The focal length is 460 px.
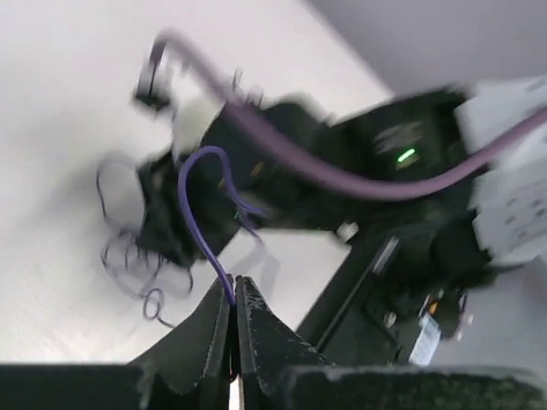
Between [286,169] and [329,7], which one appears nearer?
[286,169]

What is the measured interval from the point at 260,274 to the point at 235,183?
268mm

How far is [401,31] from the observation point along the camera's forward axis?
29.45 inches

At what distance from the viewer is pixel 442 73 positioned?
0.754 metres

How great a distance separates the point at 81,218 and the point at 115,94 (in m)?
0.158

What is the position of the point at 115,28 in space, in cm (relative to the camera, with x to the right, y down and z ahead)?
(-19.2, -21.3, 54.6)

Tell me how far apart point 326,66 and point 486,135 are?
47.5 centimetres

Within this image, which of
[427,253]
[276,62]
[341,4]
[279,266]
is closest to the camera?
[279,266]

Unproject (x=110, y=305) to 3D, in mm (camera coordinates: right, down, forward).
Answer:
(-152, 94, 408)

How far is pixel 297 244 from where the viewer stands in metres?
0.550

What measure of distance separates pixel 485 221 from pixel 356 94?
32.7cm

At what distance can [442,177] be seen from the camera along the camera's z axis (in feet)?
0.881

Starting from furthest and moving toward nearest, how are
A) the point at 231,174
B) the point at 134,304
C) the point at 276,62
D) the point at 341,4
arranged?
the point at 341,4 > the point at 276,62 > the point at 134,304 > the point at 231,174

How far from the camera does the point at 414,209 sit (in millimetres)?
279

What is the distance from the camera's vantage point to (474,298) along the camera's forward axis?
66.4 centimetres

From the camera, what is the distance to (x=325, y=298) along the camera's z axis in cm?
53.9

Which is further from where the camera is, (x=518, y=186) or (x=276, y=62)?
(x=276, y=62)

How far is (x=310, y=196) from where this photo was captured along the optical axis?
28.4 cm

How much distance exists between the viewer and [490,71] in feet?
2.349

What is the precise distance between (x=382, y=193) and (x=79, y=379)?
25.0cm

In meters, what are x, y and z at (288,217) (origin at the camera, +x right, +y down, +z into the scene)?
(0.009, 0.009, 0.297)

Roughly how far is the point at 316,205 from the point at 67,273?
25.0cm

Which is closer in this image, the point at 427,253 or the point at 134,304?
the point at 134,304
